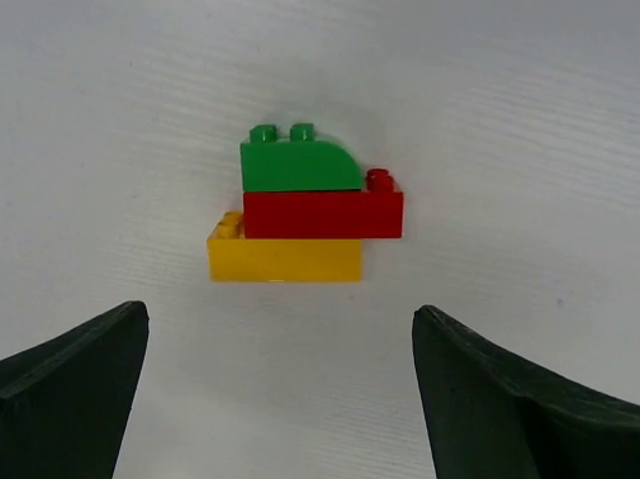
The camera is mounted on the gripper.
1. In this frame, does nudging the gripper right put more distance between it and the red lego at (370, 212)?
no
2. Looking at this image, if the gripper moves 80mm forward, will the fingertips stop short of the red lego at (370, 212)?
no
